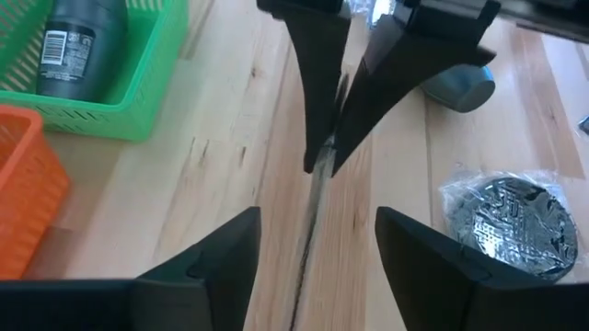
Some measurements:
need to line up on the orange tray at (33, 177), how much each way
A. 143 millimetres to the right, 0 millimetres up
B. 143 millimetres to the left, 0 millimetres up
B
